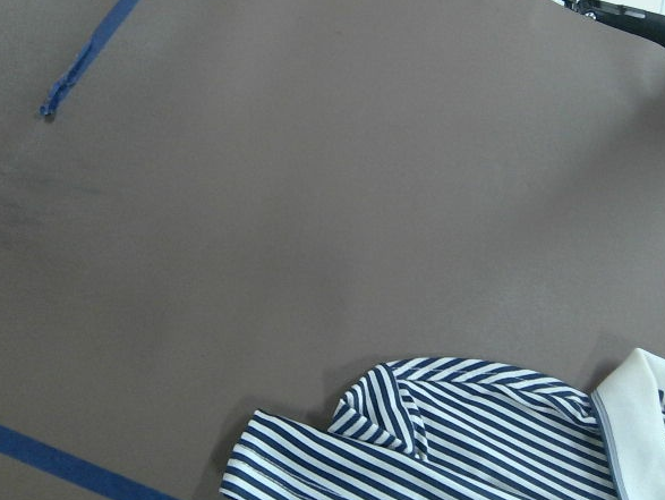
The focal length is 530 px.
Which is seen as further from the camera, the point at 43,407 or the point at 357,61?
the point at 357,61

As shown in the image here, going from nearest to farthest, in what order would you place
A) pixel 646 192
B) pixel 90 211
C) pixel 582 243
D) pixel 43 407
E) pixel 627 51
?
pixel 43 407, pixel 90 211, pixel 582 243, pixel 646 192, pixel 627 51

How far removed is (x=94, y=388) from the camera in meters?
0.24

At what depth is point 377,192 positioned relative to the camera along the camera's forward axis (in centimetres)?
30.7

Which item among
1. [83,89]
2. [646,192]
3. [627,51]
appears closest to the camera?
[83,89]

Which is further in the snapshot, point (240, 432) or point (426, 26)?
point (426, 26)

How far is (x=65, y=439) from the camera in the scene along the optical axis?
233 millimetres

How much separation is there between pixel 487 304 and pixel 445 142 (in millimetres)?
105

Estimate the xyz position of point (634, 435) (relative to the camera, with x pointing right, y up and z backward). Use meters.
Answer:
(0.159, -0.098, -0.275)

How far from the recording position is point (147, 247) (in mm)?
269

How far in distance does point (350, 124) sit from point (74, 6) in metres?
0.18

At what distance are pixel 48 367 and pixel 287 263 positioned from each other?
0.401 ft

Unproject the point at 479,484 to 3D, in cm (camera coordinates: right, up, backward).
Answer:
(7.0, -11.2, -25.2)

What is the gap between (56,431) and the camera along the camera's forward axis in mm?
234

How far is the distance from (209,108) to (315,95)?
0.212 feet

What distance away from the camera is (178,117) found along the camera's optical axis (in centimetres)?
29.7

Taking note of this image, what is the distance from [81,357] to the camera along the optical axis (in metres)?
0.25

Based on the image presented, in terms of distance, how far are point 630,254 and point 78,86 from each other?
34.2 cm

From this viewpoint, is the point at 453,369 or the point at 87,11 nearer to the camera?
the point at 453,369

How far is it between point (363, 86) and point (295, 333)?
0.16 meters

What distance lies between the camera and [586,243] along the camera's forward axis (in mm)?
324

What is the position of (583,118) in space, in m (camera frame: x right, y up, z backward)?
(0.173, 0.090, -0.359)

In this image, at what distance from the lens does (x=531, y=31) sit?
0.38 m
